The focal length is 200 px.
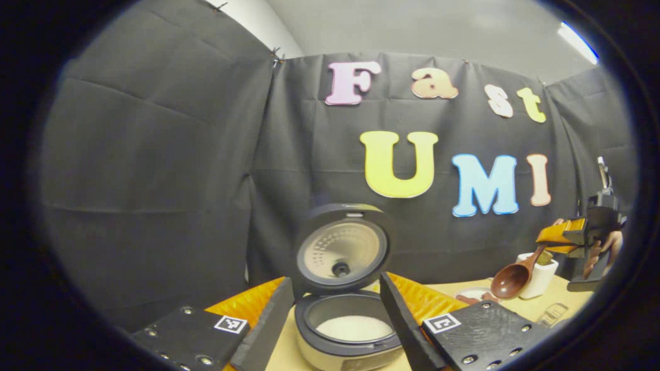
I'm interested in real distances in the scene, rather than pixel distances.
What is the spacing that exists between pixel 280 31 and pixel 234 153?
2304 millimetres

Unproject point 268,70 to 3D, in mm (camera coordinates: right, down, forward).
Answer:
(-413, -852, 1072)

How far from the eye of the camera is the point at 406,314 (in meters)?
0.083

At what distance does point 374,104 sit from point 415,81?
0.969 feet

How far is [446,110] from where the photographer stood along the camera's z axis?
805 millimetres

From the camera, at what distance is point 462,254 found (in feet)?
2.377

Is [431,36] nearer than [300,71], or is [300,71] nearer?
[300,71]

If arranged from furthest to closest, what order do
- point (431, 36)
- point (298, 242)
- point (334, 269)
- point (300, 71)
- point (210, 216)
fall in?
point (431, 36) → point (300, 71) → point (210, 216) → point (334, 269) → point (298, 242)

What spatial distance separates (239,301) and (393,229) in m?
0.392

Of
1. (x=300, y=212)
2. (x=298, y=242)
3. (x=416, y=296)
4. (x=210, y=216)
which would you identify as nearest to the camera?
(x=416, y=296)

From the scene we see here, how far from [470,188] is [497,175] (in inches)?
6.73

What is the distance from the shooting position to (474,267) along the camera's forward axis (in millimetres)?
696

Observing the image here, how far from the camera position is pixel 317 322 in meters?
0.370

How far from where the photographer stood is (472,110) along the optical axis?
2.497 ft

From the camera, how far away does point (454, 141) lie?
77.8 cm

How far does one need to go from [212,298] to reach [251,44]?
5.138 ft

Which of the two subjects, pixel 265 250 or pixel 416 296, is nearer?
pixel 416 296

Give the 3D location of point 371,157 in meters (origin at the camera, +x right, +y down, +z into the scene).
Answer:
(0.186, -0.141, 0.870)

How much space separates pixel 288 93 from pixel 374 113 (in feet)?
1.726

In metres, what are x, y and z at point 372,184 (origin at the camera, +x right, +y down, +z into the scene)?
(0.185, -0.004, 0.847)

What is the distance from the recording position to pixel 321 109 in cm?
98.7

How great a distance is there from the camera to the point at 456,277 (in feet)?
2.360

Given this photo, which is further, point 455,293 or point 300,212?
point 300,212
